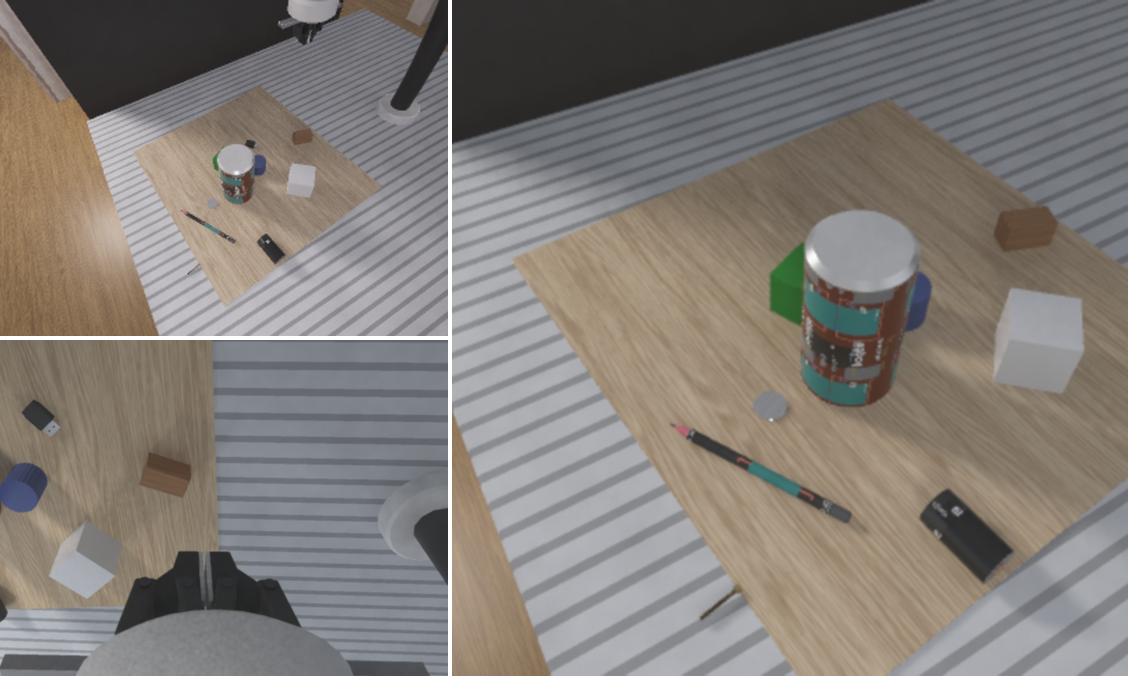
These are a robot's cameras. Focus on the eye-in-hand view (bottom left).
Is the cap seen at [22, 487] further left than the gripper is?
yes
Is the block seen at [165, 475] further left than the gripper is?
yes
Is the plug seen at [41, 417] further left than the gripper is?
yes
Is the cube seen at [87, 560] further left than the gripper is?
yes
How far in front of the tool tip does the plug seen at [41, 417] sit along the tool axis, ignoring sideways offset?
19.5 centimetres
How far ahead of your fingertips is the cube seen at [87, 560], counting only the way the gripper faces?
15.7 centimetres
